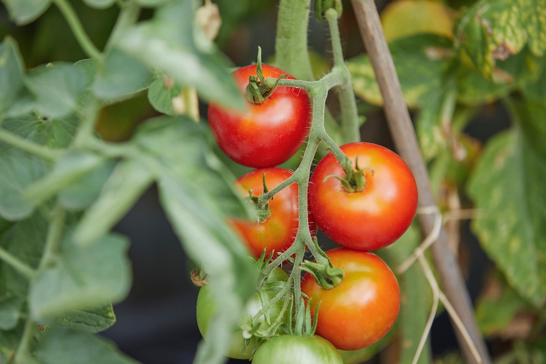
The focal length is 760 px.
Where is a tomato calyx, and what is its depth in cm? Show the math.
Location: (260, 83)
Edges: (258, 103), (261, 48)
Apparent size = √((261 - 258)² + (103 - 48)²) = 55 px
True size ≈ 3.2 cm
Distance = focal length × true size / apparent size = 760 × 3.2 / 55 = 44.2 cm
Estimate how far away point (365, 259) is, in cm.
46.4
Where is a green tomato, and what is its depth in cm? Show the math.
Location: (250, 310)
Edges: (202, 335), (282, 299)
Apparent size = √((282 - 202)² + (335 - 299)²) = 88 px
True size ≈ 5.1 cm
Distance = focal length × true size / apparent size = 760 × 5.1 / 88 = 44.0 cm
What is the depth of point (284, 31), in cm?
51.7
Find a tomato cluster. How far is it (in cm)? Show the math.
Location: (336, 210)
Edges: (274, 67), (340, 362)
Apparent size = √((340 - 274)² + (362 - 67)²) = 302 px
True size ≈ 18.1 cm
Distance = focal length × true size / apparent size = 760 × 18.1 / 302 = 45.5 cm
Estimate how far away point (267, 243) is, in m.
0.466
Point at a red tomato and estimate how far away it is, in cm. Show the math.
Location: (365, 205)
Edges: (310, 209), (416, 188)
Apparent size = √((416 - 310)² + (209 - 188)²) = 108 px
True size ≈ 6.4 cm
Distance = focal length × true size / apparent size = 760 × 6.4 / 108 = 45.0 cm
